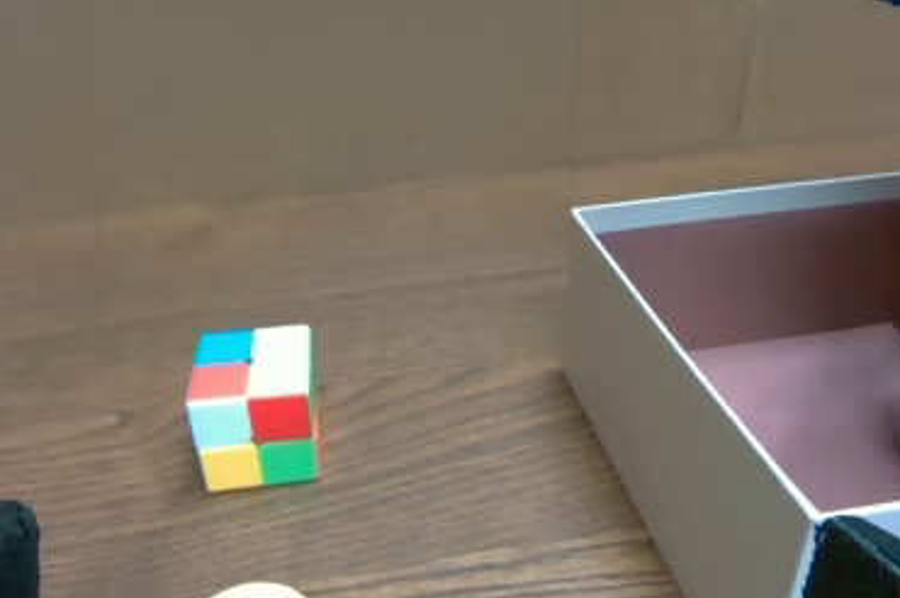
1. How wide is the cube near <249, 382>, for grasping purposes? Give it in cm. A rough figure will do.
around 5 centimeters
